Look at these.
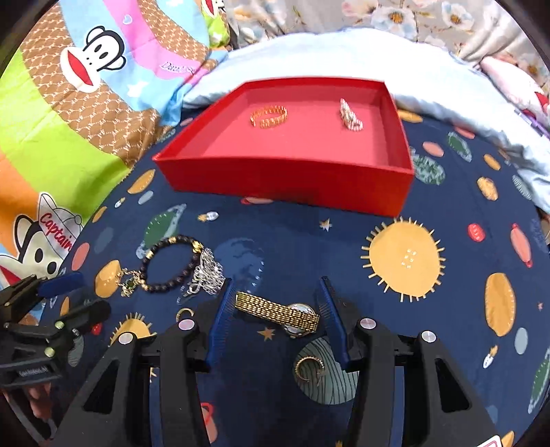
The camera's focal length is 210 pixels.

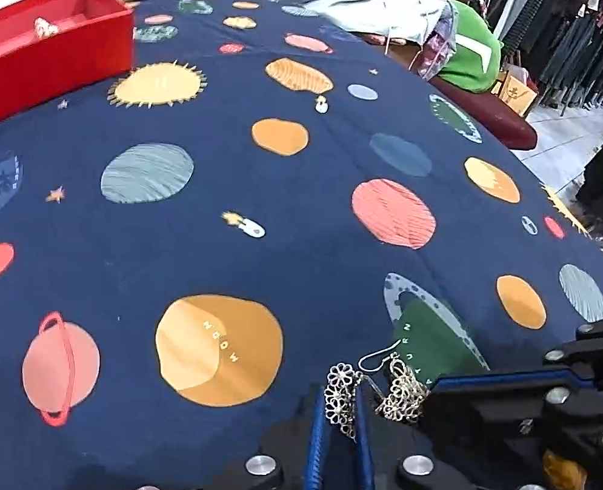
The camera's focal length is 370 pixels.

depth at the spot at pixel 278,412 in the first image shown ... 9.7 cm
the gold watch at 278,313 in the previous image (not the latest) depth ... 13.1 cm
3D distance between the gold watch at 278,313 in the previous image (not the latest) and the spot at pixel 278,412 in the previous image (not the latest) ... 6.9 cm
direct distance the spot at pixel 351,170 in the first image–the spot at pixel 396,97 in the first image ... 25.1 cm
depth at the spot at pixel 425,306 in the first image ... 11.5 cm
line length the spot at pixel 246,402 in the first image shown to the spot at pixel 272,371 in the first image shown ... 2.8 cm
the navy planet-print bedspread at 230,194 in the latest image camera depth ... 17.9 cm
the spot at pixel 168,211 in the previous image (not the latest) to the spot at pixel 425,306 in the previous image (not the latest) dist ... 25.4 cm
